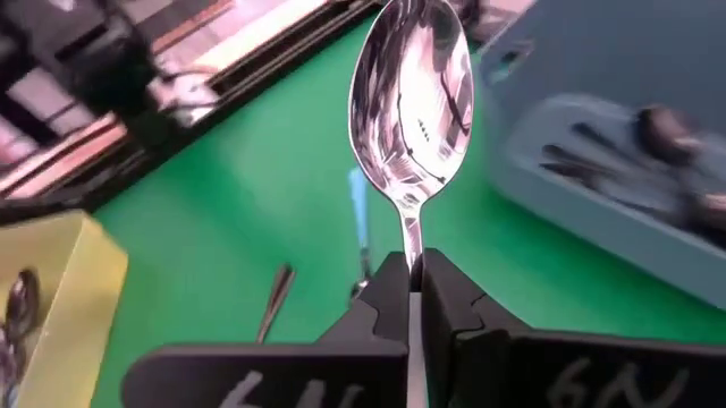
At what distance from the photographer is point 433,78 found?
0.112m

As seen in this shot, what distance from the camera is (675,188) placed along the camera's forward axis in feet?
1.013

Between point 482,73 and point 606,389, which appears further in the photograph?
point 482,73

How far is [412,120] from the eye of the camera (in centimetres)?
11.1

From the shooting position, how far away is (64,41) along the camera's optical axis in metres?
0.351

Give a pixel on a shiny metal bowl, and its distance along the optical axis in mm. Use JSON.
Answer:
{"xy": [411, 96], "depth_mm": 111}

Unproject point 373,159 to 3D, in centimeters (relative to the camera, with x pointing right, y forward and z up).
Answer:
(0.3, 10.9, 1.4)

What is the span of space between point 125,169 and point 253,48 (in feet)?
0.805

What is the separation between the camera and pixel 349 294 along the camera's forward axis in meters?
0.321

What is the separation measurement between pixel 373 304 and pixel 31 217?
1.577ft

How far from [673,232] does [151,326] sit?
418mm

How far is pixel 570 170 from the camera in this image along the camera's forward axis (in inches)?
13.43

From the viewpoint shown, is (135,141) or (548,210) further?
(135,141)

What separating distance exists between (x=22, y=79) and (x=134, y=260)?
20.77 inches

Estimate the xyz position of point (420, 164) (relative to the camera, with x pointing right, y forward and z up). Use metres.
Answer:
(0.017, 0.111, 0.012)

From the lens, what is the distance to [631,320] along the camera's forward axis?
0.268 m

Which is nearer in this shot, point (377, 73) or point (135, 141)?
point (377, 73)

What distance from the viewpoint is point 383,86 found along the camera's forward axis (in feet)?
0.361
